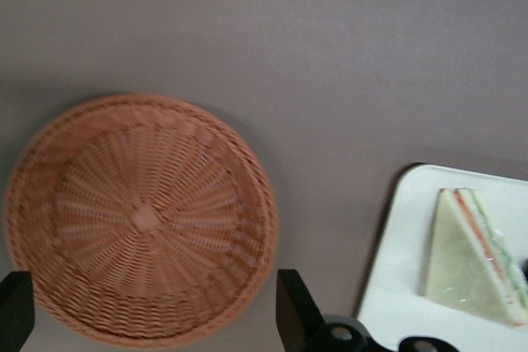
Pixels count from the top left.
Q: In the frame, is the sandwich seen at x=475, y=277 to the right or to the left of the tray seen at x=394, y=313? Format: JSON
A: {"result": "right"}
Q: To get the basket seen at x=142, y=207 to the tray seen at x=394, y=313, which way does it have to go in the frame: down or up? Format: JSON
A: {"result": "down"}
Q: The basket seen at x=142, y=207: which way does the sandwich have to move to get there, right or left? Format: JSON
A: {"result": "left"}
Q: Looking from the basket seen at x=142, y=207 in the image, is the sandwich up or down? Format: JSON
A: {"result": "down"}
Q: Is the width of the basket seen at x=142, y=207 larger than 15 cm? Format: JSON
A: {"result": true}
